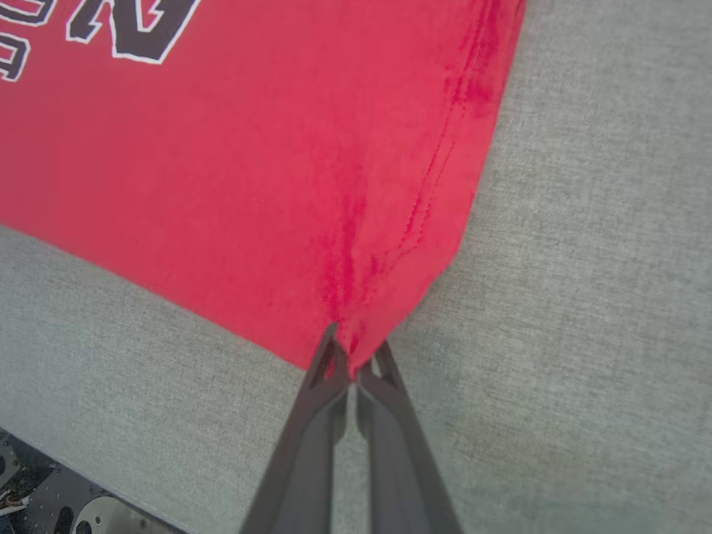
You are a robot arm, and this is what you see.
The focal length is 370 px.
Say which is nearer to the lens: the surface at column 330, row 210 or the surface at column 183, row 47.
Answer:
That's the surface at column 330, row 210.
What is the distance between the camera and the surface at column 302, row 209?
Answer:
Estimated at 13.6 centimetres.
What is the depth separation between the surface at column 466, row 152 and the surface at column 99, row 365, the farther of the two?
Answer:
About 2.4 centimetres.
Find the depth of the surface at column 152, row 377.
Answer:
I'd say 14.7 centimetres.
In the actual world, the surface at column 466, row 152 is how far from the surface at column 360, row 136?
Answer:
The distance is about 3.8 centimetres.
